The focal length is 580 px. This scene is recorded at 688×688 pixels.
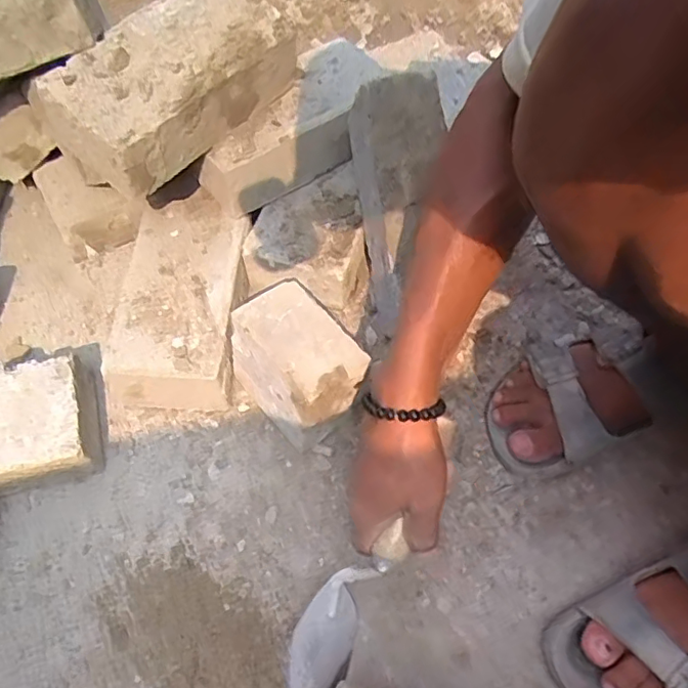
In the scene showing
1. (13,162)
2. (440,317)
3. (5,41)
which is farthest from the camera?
(13,162)

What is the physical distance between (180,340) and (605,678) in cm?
42.3

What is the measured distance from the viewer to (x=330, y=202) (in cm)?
59.8

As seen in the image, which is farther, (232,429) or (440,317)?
(232,429)

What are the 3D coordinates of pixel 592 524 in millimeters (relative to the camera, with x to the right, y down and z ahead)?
(209, 154, 503)

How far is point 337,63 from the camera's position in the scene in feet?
1.998

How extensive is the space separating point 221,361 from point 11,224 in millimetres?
336

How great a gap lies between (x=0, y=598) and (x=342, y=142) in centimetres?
52.8

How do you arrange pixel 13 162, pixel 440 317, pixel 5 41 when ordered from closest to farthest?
pixel 440 317 → pixel 5 41 → pixel 13 162

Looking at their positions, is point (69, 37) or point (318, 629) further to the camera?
point (69, 37)

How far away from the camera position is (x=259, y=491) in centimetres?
50.9

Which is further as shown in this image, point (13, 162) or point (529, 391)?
point (13, 162)

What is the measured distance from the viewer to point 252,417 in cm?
53.9

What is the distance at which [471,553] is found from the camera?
49.4 cm

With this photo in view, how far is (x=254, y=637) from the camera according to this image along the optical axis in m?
0.455

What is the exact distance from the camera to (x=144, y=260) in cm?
55.3

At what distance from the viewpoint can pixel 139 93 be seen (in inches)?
18.74

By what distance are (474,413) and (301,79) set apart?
366 millimetres

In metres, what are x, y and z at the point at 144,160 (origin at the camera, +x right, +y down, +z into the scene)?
(-0.162, -0.148, 0.474)

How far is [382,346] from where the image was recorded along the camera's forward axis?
0.583 meters

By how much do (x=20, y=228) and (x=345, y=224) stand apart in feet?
1.210

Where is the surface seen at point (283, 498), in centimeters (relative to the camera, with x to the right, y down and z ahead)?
(-5.5, 13.8, 50.9)

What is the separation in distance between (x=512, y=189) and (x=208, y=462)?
337 mm
